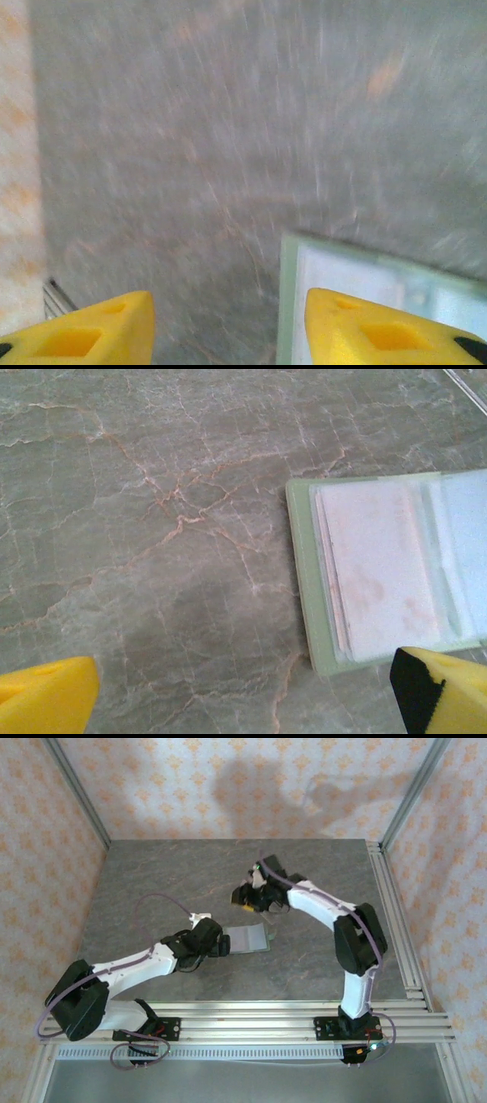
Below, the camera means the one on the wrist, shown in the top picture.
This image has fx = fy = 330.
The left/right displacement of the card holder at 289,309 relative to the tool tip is 1.7 inches right.
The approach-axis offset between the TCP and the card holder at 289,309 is 3.8 inches.
